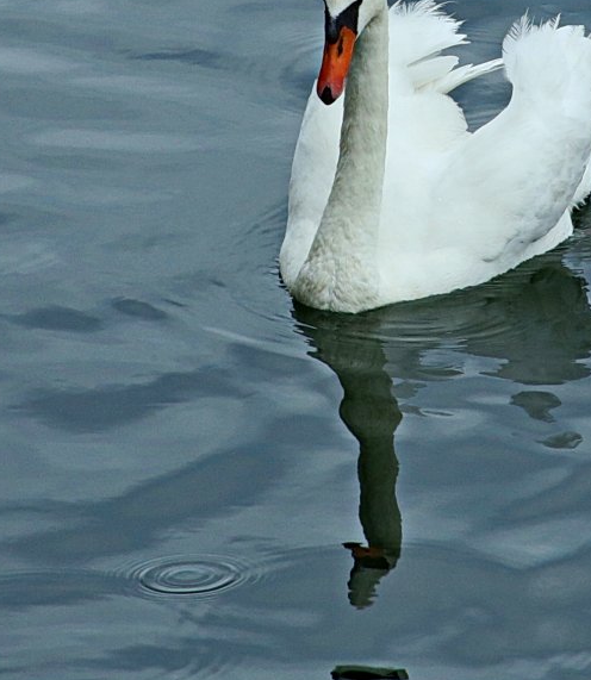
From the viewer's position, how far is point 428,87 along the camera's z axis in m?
22.0

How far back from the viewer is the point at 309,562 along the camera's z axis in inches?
587

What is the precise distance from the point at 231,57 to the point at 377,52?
6294 mm

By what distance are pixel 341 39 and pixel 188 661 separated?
447 cm

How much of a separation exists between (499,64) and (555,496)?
6.86 metres

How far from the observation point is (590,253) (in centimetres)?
2075

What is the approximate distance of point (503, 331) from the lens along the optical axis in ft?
62.1

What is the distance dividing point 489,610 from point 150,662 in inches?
49.1

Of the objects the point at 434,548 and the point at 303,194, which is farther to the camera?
the point at 303,194

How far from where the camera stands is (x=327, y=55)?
17412 mm

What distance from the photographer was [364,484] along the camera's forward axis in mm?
16135

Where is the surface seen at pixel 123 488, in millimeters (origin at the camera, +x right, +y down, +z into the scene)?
(-641, 555, 15923)

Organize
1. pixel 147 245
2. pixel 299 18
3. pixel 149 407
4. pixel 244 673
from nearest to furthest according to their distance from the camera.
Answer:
1. pixel 244 673
2. pixel 149 407
3. pixel 147 245
4. pixel 299 18

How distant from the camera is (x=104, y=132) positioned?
904 inches

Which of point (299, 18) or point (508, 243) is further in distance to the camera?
point (299, 18)

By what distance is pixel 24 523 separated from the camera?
15460 millimetres

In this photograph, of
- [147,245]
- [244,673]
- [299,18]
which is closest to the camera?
[244,673]

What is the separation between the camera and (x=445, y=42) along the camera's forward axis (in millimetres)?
21900

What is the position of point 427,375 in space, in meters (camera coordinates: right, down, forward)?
(0.55, 0.15, 17.93)

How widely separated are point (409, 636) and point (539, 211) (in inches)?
238

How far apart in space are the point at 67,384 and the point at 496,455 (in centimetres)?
207

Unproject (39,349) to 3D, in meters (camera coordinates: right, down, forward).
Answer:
(-1.09, 0.04, 18.27)

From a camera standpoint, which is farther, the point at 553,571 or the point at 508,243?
the point at 508,243
